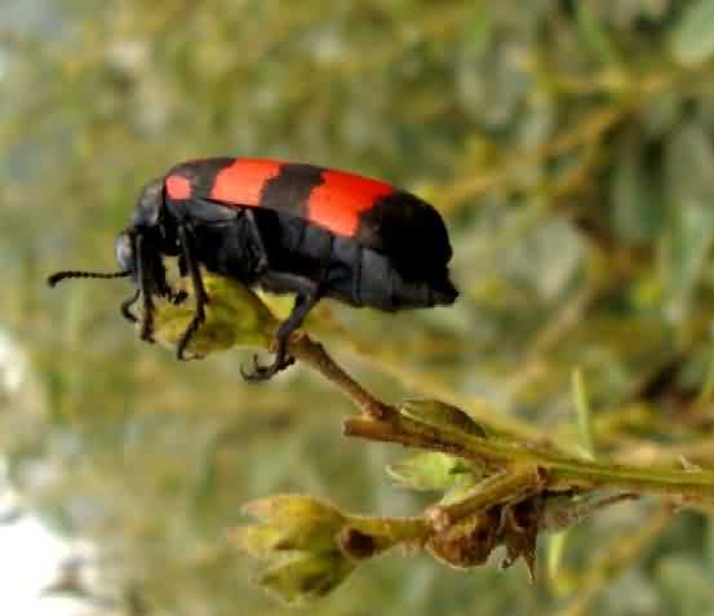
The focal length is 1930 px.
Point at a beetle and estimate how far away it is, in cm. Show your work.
Location: (280, 243)
Edges: (56, 274), (451, 251)
Apparent size = √((451 - 56)² + (274 - 251)²) = 396 px
True size ≈ 2.6 cm
Distance = focal length · true size / apparent size = 1930 · 2.6 / 396 = 12.7 cm
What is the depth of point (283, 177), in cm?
12.8
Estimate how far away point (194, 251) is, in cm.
12.8
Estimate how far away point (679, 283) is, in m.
0.180
